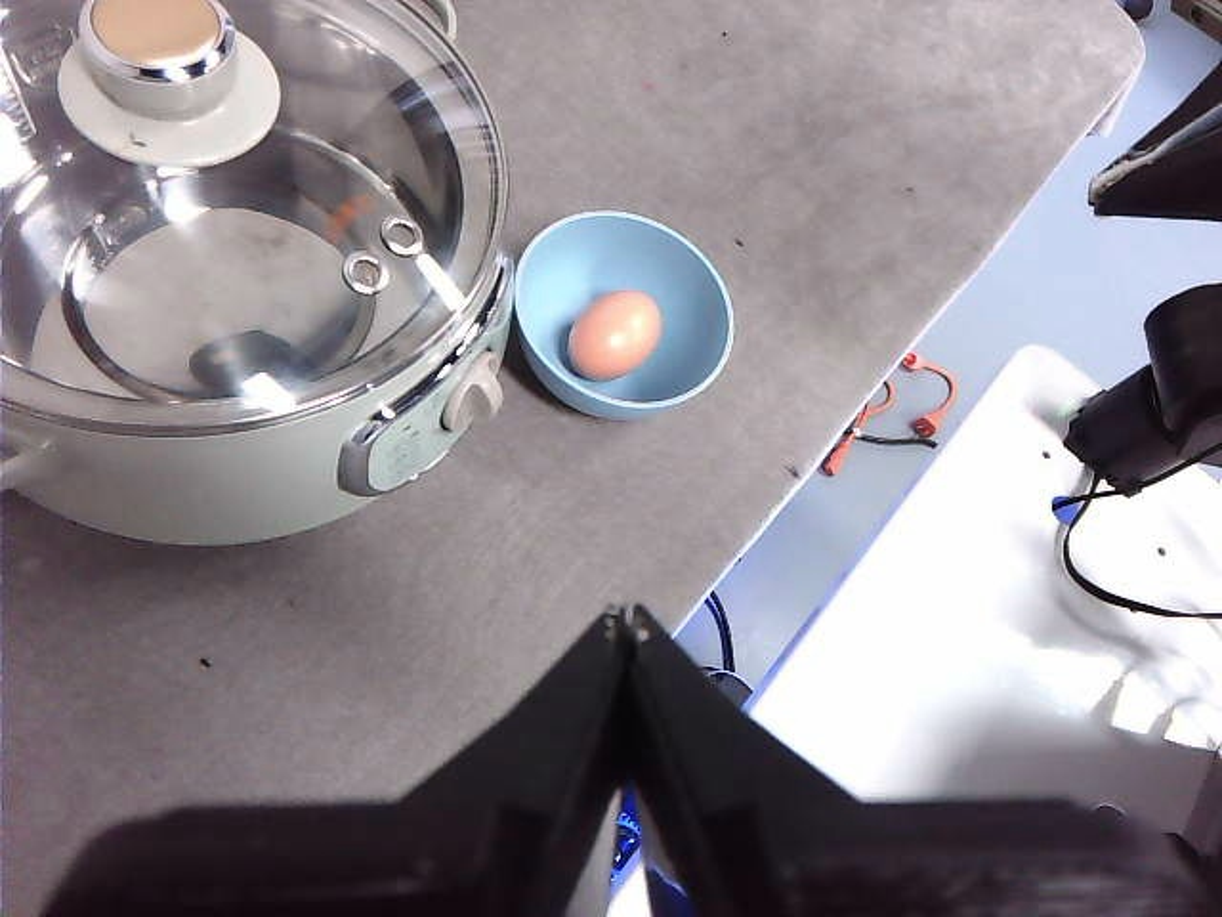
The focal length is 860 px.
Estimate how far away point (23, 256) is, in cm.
37.7
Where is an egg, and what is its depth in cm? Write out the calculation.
Location: (617, 333)
Endpoints: (586, 309), (644, 361)
Span in the image = √((644 − 586)² + (361 − 309)²) = 78 px
True span ≈ 4.3 cm
Distance from the camera = focal length × true span ÷ span in the image = 860 × 4.3 ÷ 78 = 47.4 cm
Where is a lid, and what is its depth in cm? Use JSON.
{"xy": [252, 205], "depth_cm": 43.2}
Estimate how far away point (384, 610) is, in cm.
41.9
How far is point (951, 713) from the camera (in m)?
0.464
